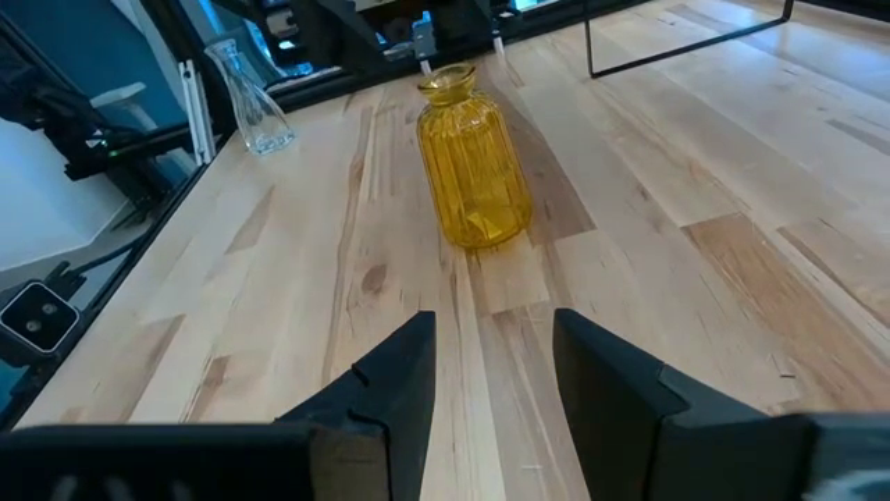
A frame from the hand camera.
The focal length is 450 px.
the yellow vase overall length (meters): 0.115
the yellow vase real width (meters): 0.056
